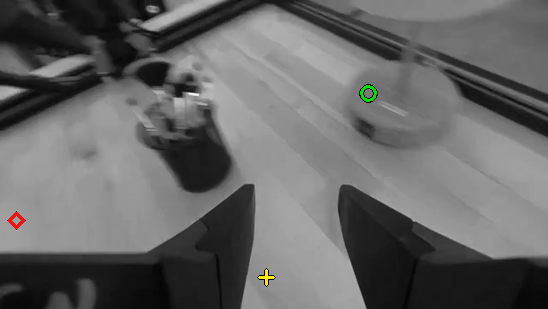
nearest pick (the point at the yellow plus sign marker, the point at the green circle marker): point at the yellow plus sign marker
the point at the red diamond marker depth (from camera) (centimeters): 39
